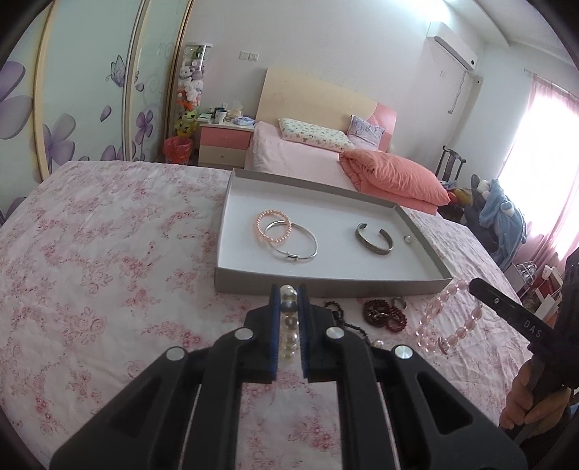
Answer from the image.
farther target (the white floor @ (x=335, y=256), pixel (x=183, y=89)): pixel (x=183, y=89)
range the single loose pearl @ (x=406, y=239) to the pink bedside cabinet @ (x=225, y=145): 70 inches
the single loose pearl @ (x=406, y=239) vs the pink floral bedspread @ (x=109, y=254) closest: the pink floral bedspread
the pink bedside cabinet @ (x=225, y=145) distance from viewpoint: 69 inches
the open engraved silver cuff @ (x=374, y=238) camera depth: 14 inches
